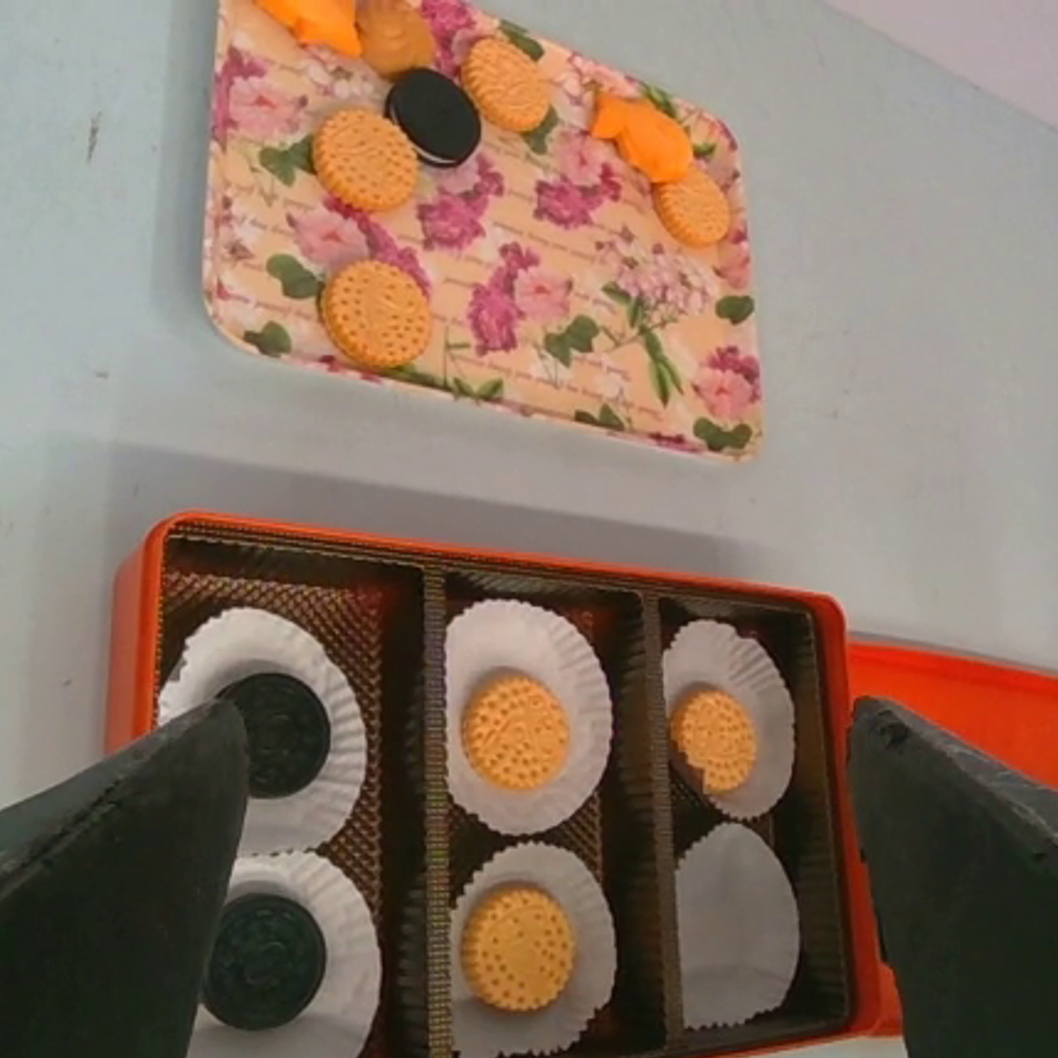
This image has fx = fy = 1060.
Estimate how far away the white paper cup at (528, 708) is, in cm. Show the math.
Actual size ≈ 9.5 cm
Endpoints: (528, 605), (528, 832)
Size in the image = 832 − 605 = 227 px
Distance from the camera = focal length × actual size / size in the image = 1060 × 9.5 / 227 = 44.4 cm
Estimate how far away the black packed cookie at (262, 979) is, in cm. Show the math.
Actual size ≈ 4.5 cm
Endpoints: (251, 1029), (283, 897)
Size in the image = √((283 − 251)² + (1029 − 897)²) = 136 px
Distance from the camera = focal length × actual size / size in the image = 1060 × 4.5 / 136 = 35.1 cm
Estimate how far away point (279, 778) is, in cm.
39.0
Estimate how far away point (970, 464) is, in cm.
69.3
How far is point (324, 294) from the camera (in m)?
0.452
